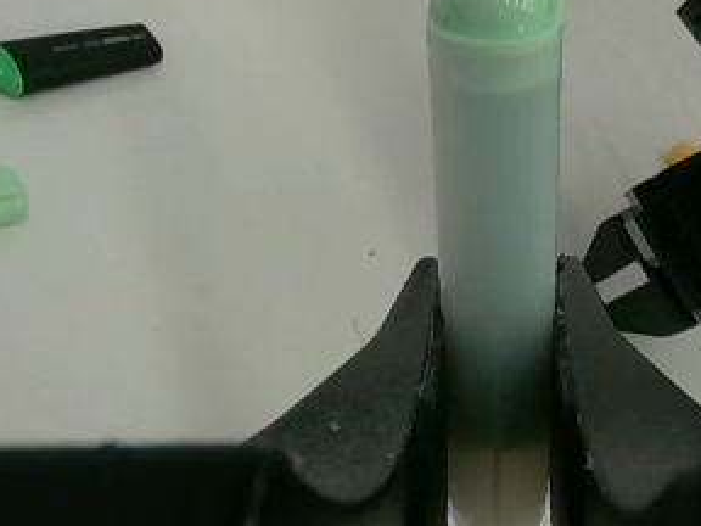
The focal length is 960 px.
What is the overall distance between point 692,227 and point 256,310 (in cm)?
19.3

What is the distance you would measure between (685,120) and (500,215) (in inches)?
23.72

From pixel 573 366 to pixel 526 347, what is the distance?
0.02m

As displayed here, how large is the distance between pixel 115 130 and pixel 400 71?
17.8 cm

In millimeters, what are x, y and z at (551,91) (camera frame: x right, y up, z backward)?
(22, 18, -100)

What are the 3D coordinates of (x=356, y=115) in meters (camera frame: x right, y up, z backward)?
(0.004, 0.080, -0.519)

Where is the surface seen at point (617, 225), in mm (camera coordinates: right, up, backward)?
(121, 17, -424)

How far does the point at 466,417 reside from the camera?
0.12m

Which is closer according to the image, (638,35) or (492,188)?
(492,188)

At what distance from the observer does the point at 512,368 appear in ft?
0.39

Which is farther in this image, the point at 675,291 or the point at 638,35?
the point at 638,35

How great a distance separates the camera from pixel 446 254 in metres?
0.11

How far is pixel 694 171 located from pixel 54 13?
12.31 inches

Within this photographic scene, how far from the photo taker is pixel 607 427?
0.09 m

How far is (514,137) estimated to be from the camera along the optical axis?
0.10 metres

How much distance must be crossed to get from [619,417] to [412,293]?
0.05m

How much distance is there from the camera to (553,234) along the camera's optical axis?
11.3cm

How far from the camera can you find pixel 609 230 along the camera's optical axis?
1.407ft

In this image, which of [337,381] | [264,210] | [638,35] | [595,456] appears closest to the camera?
[595,456]

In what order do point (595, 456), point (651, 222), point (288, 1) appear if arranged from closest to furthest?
point (595, 456)
point (651, 222)
point (288, 1)

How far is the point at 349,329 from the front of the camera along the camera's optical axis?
0.44 m

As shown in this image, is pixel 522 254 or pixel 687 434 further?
pixel 522 254

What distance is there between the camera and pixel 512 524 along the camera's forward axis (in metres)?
0.13
